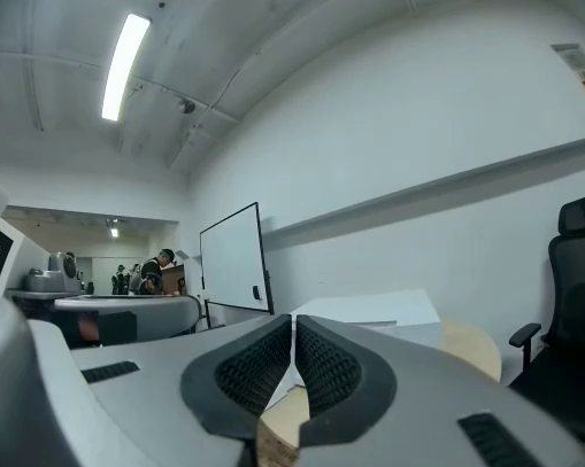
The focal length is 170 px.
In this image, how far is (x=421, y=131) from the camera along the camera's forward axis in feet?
2.620

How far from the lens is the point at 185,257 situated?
2969 millimetres

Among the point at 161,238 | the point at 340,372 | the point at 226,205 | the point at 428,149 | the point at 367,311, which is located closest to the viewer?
the point at 340,372

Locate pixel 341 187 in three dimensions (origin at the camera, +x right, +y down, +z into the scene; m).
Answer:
(0.335, -0.315, 1.132)

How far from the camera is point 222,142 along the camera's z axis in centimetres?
232.3

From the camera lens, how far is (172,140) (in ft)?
7.719

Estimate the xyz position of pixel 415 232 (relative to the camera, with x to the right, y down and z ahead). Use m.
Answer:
(0.732, -0.008, 0.898)

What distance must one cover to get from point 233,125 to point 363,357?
284.5cm

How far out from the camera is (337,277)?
1225mm

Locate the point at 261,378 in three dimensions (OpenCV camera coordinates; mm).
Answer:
(-17, 76, 75)

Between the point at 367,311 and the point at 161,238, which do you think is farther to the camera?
the point at 161,238

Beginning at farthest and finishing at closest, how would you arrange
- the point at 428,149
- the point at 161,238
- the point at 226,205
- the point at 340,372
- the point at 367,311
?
the point at 161,238, the point at 226,205, the point at 428,149, the point at 367,311, the point at 340,372

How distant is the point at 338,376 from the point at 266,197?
1.622m

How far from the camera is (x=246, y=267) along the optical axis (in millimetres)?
1533

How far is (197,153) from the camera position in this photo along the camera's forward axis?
269.4cm

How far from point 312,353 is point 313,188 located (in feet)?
4.170

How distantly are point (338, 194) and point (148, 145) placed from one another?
3.195 m

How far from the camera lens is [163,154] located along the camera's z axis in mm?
2596

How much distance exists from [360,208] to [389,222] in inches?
8.48

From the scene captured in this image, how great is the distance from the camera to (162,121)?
6.351ft

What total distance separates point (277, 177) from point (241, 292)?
3.690ft

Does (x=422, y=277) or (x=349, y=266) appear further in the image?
(x=349, y=266)

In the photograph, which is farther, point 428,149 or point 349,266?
point 349,266
